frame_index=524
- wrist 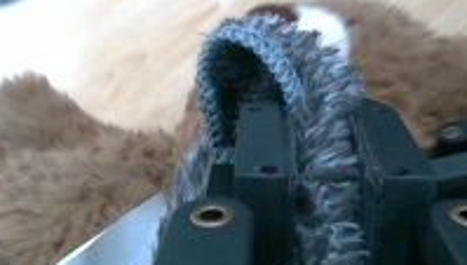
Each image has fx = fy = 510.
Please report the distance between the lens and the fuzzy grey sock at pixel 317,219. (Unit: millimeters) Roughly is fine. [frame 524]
Around 93 mm.

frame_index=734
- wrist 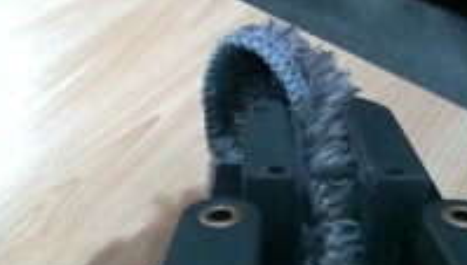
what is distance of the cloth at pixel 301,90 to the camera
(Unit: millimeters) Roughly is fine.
The cloth at pixel 301,90 sits about 119 mm away.

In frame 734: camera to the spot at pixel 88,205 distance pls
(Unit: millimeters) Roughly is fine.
Roughly 325 mm.

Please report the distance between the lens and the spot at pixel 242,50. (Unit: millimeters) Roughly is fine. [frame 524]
Looks like 132 mm.

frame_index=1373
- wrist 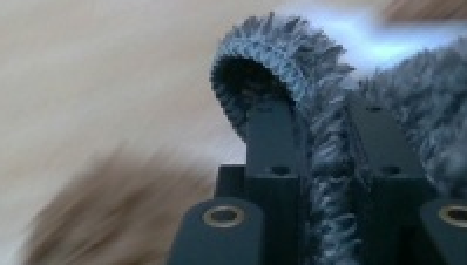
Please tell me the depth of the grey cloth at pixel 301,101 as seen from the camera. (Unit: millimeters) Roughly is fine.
The grey cloth at pixel 301,101 sits about 118 mm away.

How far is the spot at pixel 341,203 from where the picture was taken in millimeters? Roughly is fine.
Close to 94 mm.

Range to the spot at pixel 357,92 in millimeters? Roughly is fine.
It's 125 mm away.

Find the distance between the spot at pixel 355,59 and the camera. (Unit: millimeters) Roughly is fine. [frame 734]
Looks like 416 mm.

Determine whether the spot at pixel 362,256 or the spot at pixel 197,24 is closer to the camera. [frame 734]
I'd say the spot at pixel 362,256.

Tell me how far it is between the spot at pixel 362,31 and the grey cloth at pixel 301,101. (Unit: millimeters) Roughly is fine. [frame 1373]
My estimate is 102 mm.

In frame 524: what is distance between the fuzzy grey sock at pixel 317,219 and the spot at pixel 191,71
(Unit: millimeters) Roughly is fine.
261 mm or so.

